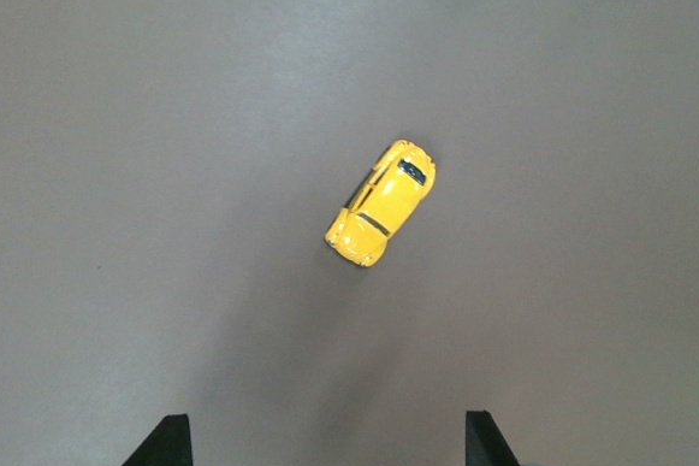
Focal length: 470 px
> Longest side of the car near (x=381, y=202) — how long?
roughly 10.8 cm
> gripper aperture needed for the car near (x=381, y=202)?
roughly 4.4 cm
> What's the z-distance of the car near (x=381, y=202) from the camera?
roughly 36.4 cm
